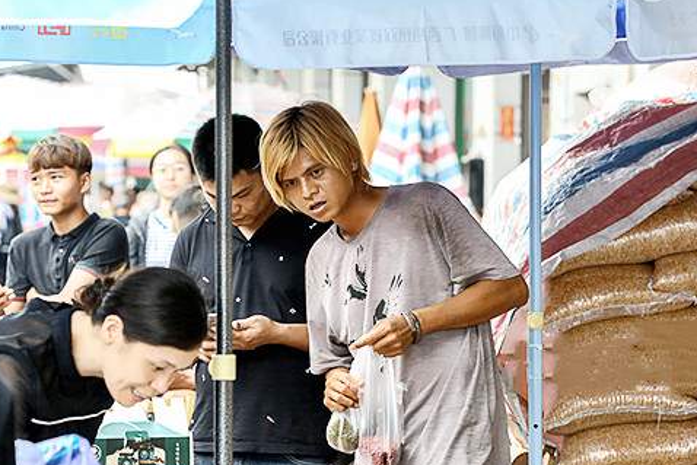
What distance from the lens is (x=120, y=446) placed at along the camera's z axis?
742cm

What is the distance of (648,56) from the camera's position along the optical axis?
6939mm

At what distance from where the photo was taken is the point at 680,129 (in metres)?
9.45

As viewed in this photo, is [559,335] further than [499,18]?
Yes

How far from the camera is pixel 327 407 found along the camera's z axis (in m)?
7.86

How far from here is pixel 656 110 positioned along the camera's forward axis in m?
9.78

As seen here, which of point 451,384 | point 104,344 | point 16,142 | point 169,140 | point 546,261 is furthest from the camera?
point 16,142

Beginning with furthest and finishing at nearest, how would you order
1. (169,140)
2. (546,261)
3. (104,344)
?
(169,140) → (546,261) → (104,344)

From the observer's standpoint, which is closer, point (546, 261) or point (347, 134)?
point (347, 134)

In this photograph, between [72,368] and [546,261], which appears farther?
[546,261]

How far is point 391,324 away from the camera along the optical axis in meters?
7.14

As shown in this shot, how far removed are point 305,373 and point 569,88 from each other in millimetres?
21774

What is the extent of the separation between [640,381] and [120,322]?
3852 millimetres

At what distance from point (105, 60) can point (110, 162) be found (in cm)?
3222

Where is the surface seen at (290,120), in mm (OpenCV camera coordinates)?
(-167, -326, 7558)

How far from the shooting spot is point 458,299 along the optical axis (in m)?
7.29

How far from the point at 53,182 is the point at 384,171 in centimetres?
849

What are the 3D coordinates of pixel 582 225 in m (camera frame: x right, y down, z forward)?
(0.82, -0.03, 9.14)

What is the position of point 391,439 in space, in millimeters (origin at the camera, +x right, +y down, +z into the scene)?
(121, 581, 7324)

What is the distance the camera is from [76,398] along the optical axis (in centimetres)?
583

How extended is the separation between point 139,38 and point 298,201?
1.03 metres

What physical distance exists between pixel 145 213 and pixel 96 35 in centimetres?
1184

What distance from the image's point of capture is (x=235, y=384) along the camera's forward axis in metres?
8.13
